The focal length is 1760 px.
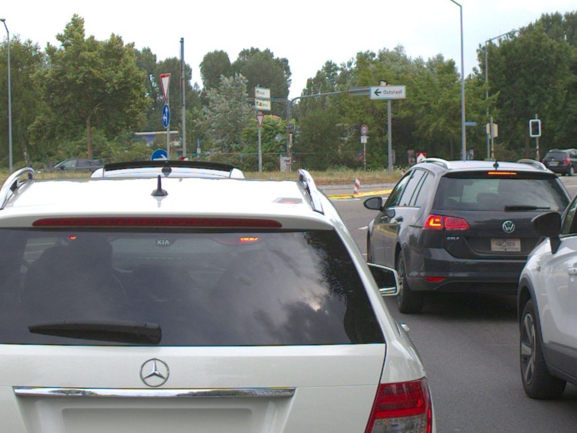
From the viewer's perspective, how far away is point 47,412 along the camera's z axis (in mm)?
4831

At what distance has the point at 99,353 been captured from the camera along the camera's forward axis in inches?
190

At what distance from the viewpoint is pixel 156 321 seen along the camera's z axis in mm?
4847

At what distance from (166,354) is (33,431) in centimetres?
42

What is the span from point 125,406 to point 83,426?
171 mm

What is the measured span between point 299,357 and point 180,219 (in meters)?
0.62

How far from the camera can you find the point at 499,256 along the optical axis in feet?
52.0

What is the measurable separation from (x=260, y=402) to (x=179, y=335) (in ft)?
0.94

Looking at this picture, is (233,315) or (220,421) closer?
(220,421)

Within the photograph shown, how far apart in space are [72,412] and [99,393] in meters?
0.09

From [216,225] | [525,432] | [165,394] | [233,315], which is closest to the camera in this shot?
[165,394]

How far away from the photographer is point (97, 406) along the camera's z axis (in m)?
4.78

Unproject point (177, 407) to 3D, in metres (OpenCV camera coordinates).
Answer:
(-0.30, 0.52, 4.81)

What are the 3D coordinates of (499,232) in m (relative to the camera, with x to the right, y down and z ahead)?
(1.90, 0.14, 15.91)

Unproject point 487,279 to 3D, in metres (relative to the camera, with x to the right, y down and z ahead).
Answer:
(1.79, 0.56, 15.90)

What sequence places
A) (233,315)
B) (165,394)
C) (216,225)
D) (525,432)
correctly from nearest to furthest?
(165,394), (216,225), (233,315), (525,432)

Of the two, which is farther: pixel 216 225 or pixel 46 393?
pixel 216 225

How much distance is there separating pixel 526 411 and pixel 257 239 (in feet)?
19.3

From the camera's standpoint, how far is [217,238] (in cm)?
510

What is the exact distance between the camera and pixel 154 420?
191 inches

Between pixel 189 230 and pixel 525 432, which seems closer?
pixel 189 230

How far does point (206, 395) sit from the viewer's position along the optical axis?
189 inches

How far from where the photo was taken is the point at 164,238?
200 inches
